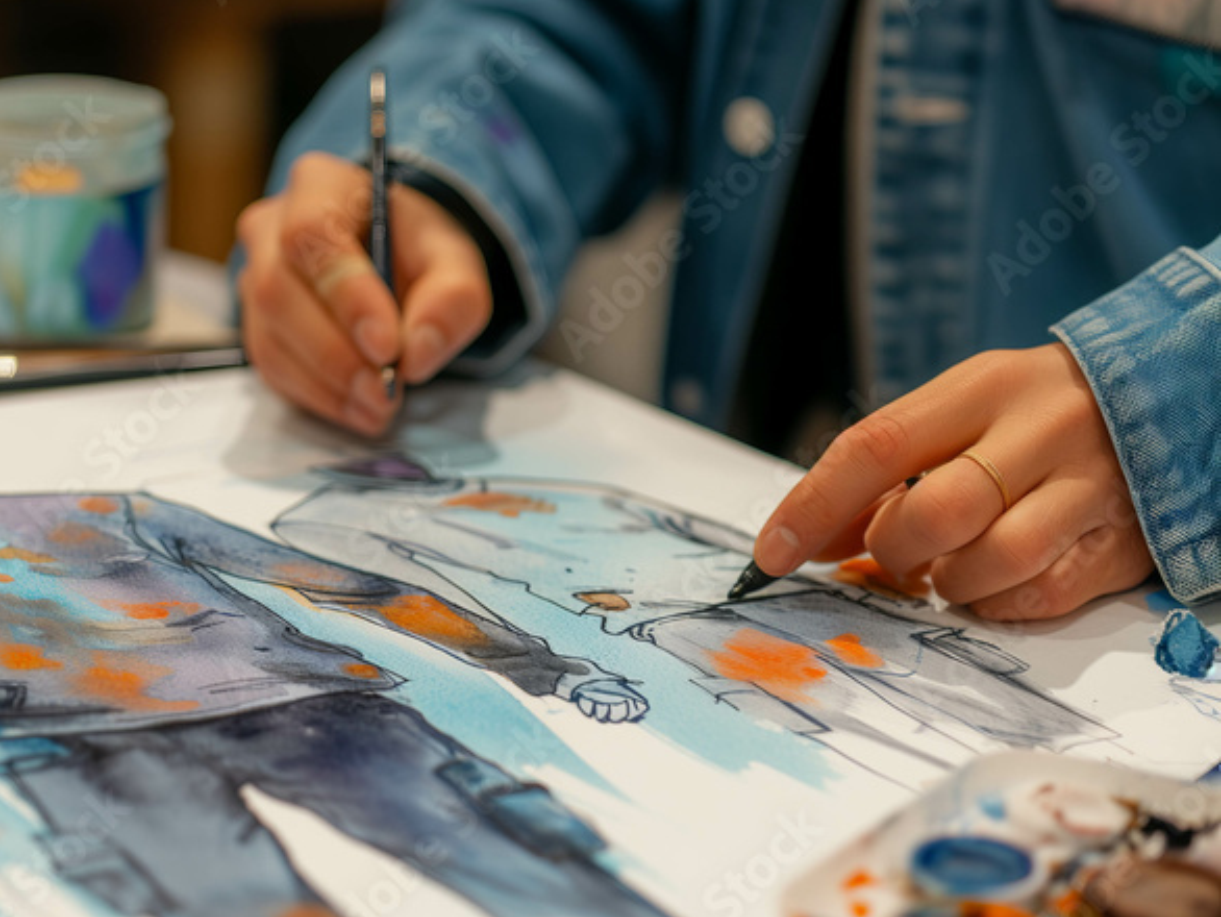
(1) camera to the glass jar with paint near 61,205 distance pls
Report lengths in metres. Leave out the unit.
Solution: 0.938
